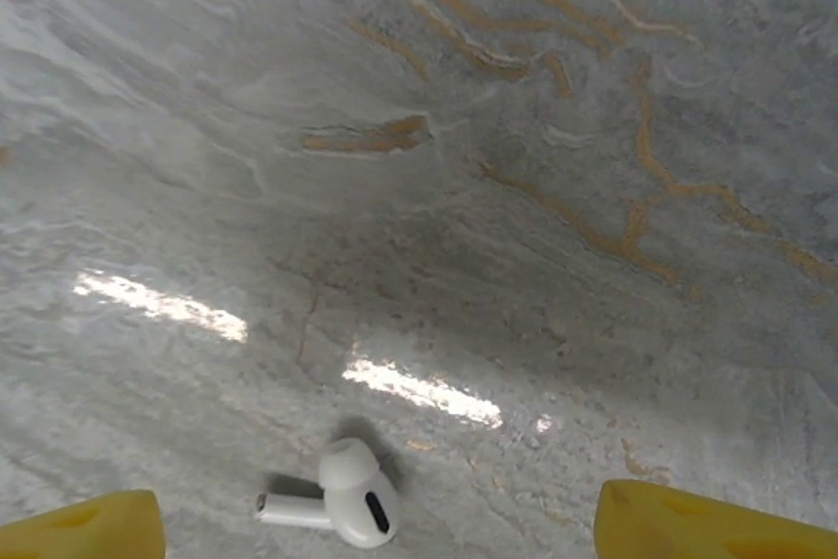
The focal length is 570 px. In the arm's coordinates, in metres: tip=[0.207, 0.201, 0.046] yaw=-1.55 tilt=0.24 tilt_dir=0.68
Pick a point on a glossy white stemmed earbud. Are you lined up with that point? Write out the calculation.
Glossy white stemmed earbud: at (341, 499)
Going straight down, the gripper lands at: (400, 419)
Offset right in the picture: about -0.011 m
Offset up in the picture: about -0.014 m
Picture right, in the arm's axes = (cos(yaw), sin(yaw)) = (cos(-1.55), sin(-1.55)) = (0.021, -1.000)
Picture up, in the arm's axes = (-sin(yaw), cos(yaw)) = (1.000, 0.021)
Move = offset right * picture right + offset up * picture up = -0.011 * (0.021, -1.000) + (-0.014) * (1.000, 0.021) = (-0.014, 0.011) m
Target = tip + move = (0.207, 0.201) + (-0.014, 0.011) = (0.193, 0.212) m
Length of the move = sqrt((-0.014)^2 + 0.011^2) = 0.018 m
Lined up (within 0.02 m)? 0.018 < 0.02, so yes
